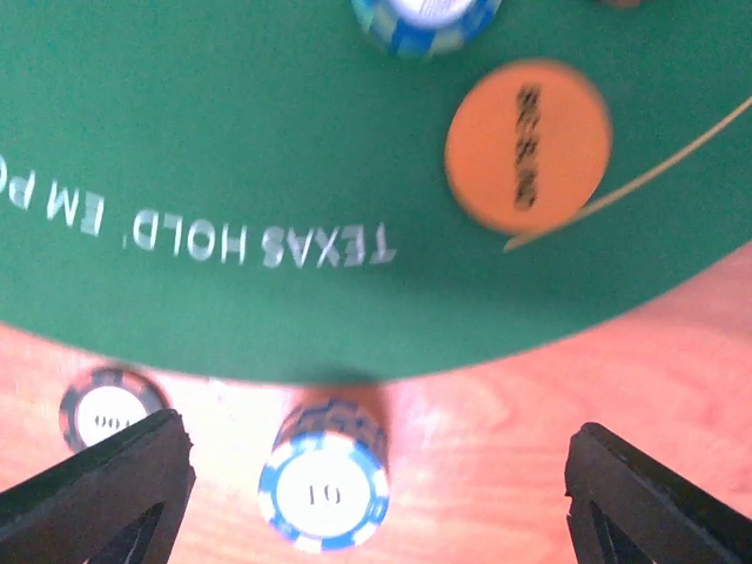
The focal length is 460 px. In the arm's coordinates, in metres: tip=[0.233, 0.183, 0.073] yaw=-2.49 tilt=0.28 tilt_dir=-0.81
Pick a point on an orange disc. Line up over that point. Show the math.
Orange disc: pixel (526, 145)
Going straight down, the gripper lands at: (388, 350)
Gap right in the image ≈ 0.041 m
Gap up in the image ≈ 0.067 m
Image right, in the arm's axes = (cos(yaw), sin(yaw)) = (cos(-2.49), sin(-2.49)) = (-0.795, -0.606)
Image up, in the arm's axes = (-sin(yaw), cos(yaw)) = (0.606, -0.795)
Move = gap right * image right + gap up * image up = 0.041 * (-0.795, -0.606) + 0.067 * (0.606, -0.795) = (0.008, -0.078) m
Target = tip + move = (0.233, 0.183) + (0.008, -0.078) = (0.241, 0.105) m
Distance to move = sqrt(0.008^2 + (-0.078)^2) = 0.078 m
Lined up to begin with (within 0.02 m)? 0.078 >= 0.02, so no
